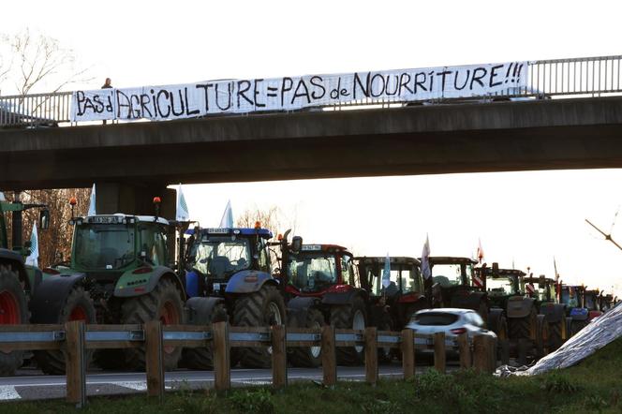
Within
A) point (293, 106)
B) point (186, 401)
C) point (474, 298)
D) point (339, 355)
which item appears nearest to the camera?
point (186, 401)

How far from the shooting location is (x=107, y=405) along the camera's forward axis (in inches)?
435

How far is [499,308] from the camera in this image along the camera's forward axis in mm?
33469

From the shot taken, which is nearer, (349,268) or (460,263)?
(349,268)

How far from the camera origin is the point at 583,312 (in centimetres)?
4119

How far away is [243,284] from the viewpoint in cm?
2212

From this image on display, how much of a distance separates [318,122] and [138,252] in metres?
16.4

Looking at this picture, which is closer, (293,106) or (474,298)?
(474,298)

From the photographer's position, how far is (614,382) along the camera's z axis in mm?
17266

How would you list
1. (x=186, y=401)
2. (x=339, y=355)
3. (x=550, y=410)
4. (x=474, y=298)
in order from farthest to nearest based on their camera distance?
(x=474, y=298) → (x=339, y=355) → (x=550, y=410) → (x=186, y=401)

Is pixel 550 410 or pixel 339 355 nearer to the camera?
pixel 550 410

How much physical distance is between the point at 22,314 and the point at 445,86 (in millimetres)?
21256

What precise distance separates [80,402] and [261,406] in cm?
194

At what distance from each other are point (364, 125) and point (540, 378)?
1900cm

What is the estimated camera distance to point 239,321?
22141 millimetres

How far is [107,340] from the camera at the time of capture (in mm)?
11484

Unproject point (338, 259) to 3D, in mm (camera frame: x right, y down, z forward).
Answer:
(581, 1112, 26781)

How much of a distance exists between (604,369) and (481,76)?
17.9m

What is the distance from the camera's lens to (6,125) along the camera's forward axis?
39.6m

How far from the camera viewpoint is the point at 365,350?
15992mm

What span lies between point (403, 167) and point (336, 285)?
1190cm

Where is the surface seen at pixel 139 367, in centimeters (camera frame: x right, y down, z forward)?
(-258, 241, 1914)

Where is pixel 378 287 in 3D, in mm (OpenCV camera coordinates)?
(1648, 1944, 30938)
